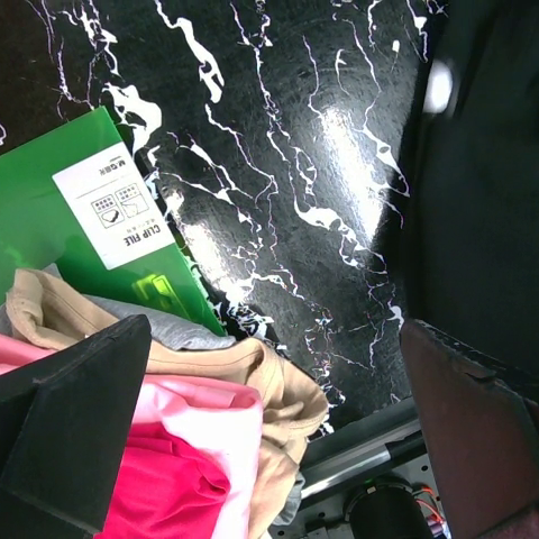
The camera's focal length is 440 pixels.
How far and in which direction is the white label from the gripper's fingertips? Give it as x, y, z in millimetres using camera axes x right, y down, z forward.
[-111, -71, 133]
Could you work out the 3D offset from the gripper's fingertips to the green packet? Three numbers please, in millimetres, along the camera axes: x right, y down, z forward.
[-138, -66, 135]
